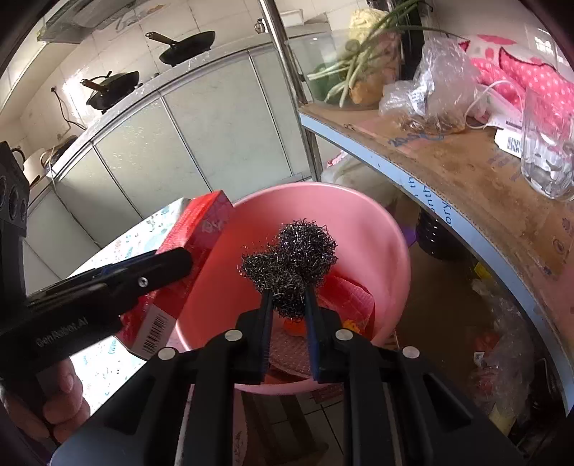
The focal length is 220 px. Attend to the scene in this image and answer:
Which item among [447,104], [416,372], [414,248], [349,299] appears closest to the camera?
[416,372]

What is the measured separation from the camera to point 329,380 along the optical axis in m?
0.07

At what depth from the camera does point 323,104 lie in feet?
1.20

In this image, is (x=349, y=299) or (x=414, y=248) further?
(x=414, y=248)

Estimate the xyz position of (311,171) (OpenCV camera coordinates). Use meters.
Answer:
(0.065, -0.177, 0.582)

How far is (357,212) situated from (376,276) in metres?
0.08

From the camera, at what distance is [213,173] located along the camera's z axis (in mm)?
952

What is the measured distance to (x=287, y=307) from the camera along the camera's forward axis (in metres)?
0.13

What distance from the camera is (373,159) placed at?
0.27 metres

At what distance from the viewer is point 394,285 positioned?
0.16m

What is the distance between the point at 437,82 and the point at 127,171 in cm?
109.6

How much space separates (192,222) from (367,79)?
13.63 inches

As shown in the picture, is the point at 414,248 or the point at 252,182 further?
the point at 252,182

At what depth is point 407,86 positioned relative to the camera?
179 mm

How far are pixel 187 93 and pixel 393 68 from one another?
76.9 centimetres

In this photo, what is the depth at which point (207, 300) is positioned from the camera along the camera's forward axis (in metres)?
0.23

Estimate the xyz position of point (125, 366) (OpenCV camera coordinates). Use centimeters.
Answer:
(-17.5, 14.0, 15.9)

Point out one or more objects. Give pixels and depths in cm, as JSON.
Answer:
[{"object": "steel wool", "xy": [290, 261], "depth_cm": 14.4}, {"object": "red box", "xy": [194, 246], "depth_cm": 14.0}]
